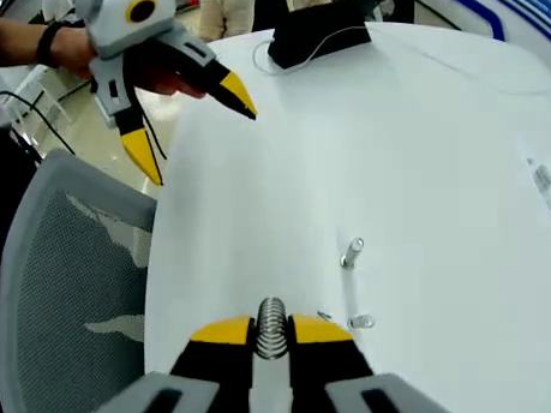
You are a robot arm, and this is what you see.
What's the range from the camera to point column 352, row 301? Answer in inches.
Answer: 8.9in.
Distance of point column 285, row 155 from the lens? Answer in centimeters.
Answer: 32.0cm.
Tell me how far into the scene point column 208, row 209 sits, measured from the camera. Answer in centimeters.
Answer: 29.9cm.
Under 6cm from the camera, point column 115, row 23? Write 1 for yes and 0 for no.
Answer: 0
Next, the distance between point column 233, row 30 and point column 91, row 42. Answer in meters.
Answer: 0.796m.
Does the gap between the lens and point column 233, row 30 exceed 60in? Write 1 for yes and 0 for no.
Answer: 0
